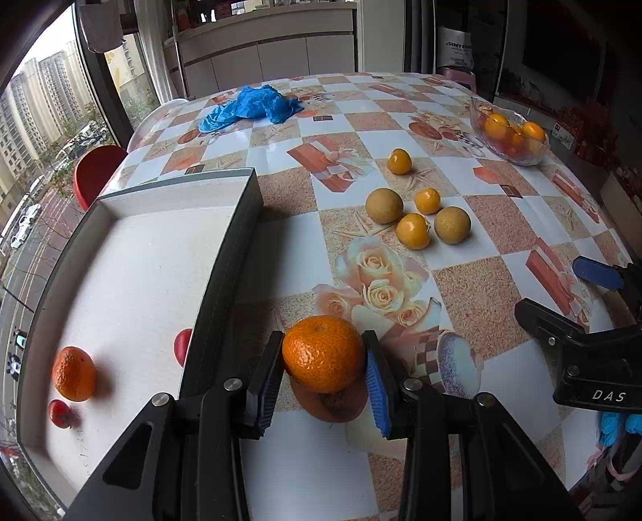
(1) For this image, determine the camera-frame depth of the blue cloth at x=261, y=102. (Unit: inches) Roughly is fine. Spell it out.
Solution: eleven inches
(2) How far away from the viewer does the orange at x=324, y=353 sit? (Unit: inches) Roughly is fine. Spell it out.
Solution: four inches
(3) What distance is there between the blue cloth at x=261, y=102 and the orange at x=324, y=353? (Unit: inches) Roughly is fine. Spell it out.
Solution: thirteen inches
